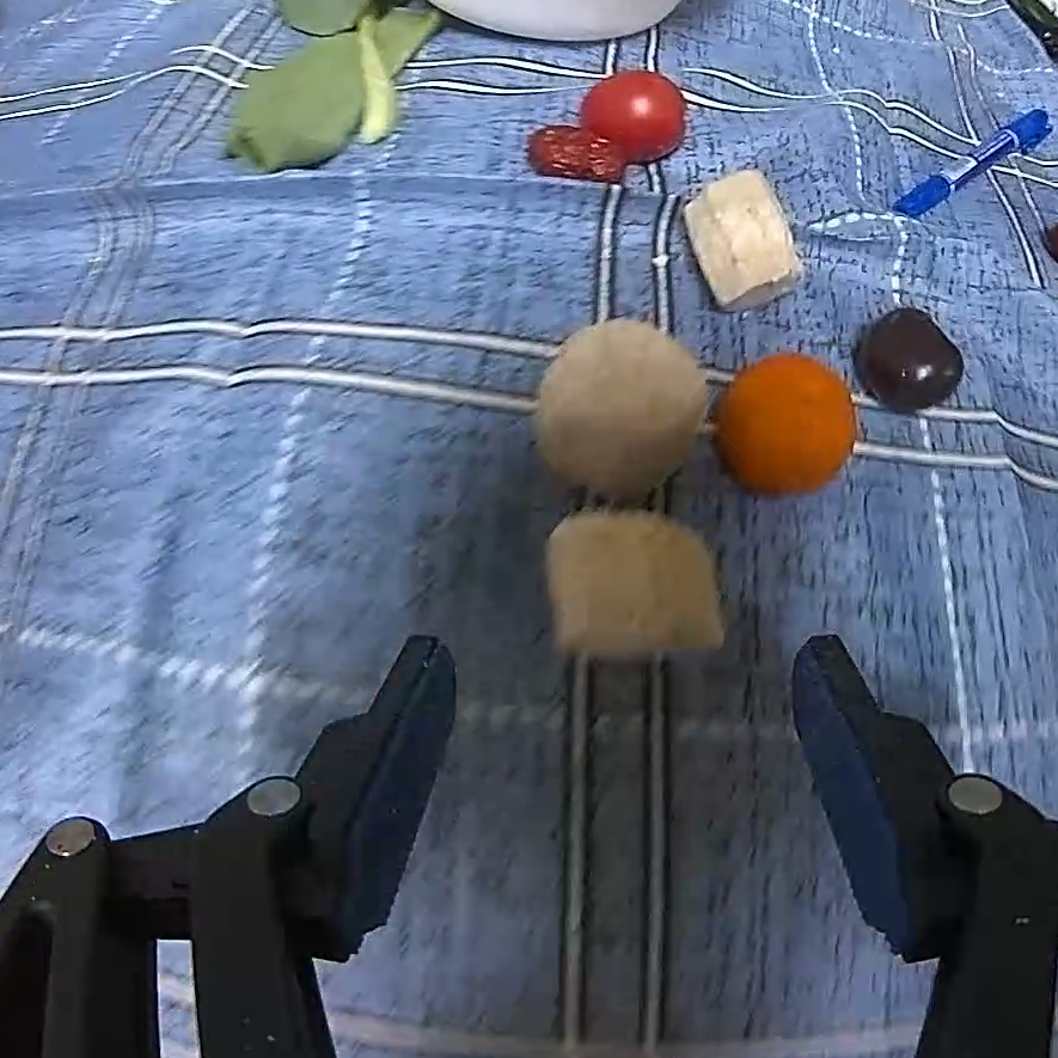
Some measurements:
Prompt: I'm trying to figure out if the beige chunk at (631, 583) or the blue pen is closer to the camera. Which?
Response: the beige chunk

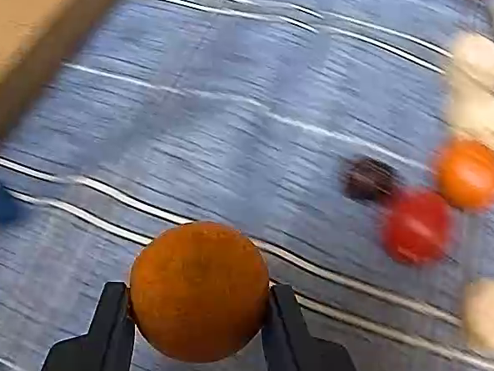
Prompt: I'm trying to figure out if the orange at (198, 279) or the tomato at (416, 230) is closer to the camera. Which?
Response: the orange

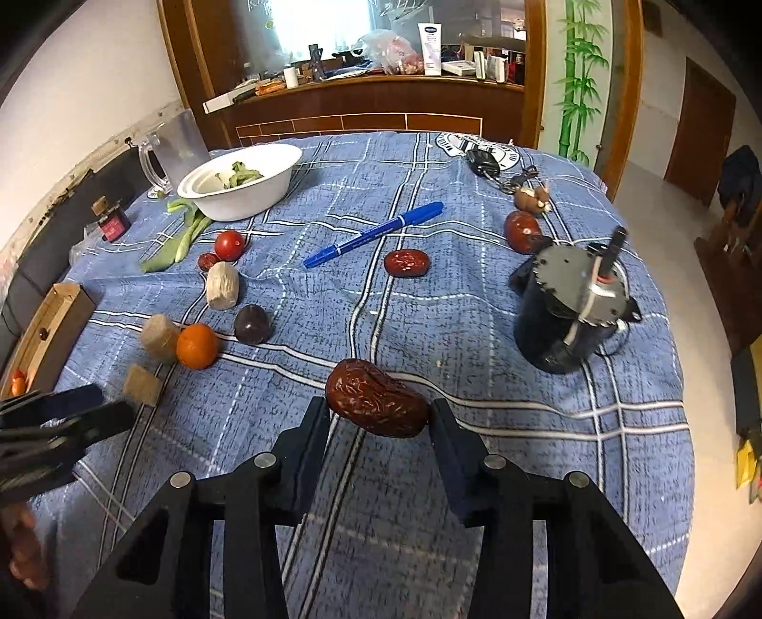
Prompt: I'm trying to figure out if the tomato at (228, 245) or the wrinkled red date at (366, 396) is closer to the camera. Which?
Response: the wrinkled red date

